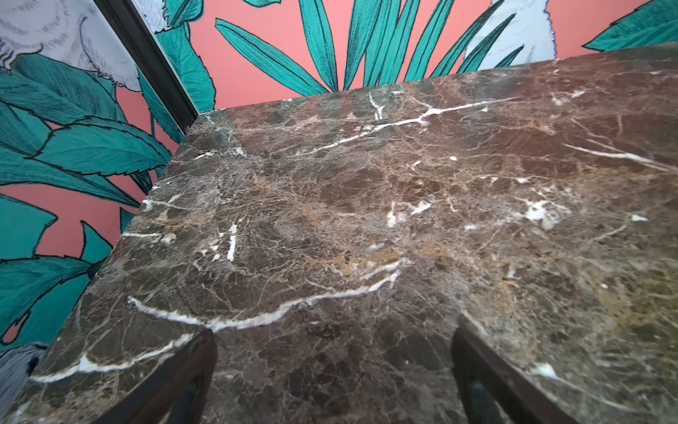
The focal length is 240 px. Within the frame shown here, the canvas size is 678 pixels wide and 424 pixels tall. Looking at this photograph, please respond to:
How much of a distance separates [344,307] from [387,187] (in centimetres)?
11.6

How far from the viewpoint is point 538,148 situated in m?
0.234

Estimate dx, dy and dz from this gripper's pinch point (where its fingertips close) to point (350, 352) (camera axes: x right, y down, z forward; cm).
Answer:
(1.2, 3.8, 5.9)

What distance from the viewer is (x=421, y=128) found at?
0.924ft

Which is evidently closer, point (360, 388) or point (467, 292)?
point (360, 388)

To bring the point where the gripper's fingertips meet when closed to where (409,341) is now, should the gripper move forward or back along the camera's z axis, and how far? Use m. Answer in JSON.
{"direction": "forward", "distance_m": 0.057}

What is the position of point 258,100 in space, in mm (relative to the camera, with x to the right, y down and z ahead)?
(-131, -173, 421)

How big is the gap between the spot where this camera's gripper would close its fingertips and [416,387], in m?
0.081

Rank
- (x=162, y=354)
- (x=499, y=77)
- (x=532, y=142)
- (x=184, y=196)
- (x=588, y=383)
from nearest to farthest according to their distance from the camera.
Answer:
(x=588, y=383) < (x=162, y=354) < (x=532, y=142) < (x=184, y=196) < (x=499, y=77)

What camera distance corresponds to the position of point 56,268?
24.3 cm

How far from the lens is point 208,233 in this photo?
234 mm

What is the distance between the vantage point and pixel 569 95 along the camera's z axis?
276 mm

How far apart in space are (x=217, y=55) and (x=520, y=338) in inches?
18.63

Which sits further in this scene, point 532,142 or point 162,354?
point 532,142

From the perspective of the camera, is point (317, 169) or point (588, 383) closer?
point (588, 383)

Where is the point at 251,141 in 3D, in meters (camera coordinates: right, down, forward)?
(-0.110, -0.079, 0.321)

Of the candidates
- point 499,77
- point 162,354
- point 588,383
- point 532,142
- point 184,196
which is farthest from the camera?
point 499,77

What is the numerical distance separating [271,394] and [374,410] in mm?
62

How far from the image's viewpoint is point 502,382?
0.069 meters

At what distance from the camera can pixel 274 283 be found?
190 millimetres

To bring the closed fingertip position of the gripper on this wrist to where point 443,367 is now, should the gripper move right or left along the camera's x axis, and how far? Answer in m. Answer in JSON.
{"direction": "right", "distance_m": 0.066}

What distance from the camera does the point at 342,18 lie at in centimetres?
33.7

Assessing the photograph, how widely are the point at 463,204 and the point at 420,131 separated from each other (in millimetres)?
107

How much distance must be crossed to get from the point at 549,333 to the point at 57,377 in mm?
333

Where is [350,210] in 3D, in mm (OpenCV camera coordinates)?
(16, 4, 224)

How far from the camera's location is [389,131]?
0.944ft

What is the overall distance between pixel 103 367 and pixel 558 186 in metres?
0.381
